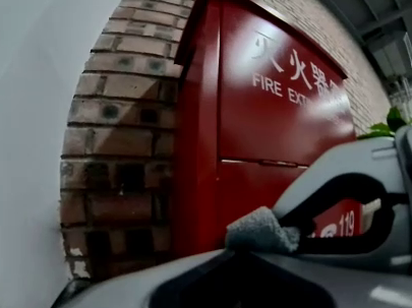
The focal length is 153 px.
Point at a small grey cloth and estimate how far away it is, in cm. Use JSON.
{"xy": [261, 230], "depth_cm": 8.6}
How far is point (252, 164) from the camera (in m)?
0.128
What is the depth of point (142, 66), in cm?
26.4
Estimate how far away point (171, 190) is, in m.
0.276
